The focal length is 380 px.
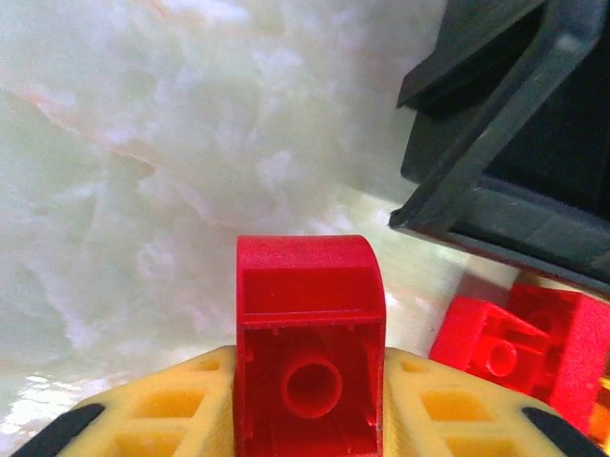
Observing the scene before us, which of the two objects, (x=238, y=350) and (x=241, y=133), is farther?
(x=241, y=133)

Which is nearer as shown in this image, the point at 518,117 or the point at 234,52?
the point at 518,117

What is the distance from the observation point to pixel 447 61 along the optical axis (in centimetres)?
11.7

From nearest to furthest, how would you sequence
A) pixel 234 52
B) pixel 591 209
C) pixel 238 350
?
pixel 238 350 < pixel 234 52 < pixel 591 209

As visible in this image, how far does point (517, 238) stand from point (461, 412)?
2.90 inches

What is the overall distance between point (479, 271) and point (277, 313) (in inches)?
4.43

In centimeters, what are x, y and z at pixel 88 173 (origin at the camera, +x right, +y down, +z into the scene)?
(-7.1, -1.8, 12.2)

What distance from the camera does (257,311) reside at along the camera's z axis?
81 mm

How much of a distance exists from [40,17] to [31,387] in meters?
0.12

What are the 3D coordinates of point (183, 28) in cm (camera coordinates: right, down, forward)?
(-4.3, -7.1, 13.1)

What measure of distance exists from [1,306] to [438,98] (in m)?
0.16

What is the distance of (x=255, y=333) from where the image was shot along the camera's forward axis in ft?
0.26

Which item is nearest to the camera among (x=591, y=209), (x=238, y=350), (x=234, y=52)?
(x=238, y=350)

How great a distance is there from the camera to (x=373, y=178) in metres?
0.15

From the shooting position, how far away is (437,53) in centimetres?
12.5

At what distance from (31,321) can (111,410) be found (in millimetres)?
77

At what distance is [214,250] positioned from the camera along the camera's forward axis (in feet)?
0.43

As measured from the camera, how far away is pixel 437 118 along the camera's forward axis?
135mm

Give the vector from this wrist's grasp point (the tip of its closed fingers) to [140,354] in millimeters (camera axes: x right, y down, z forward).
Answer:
(-56, 13, 29)

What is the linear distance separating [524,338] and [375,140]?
3.74 inches

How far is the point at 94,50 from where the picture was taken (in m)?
0.12

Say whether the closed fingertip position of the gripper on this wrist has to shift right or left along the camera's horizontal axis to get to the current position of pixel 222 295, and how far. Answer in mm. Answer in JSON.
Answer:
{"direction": "left", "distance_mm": 30}

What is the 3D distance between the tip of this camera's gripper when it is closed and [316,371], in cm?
1.1

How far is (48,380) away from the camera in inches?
4.61

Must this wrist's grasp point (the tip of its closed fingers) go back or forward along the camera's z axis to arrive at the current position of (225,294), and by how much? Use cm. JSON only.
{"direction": "forward", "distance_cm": 3.7}

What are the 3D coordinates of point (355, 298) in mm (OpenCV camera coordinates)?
(11, 16, 83)
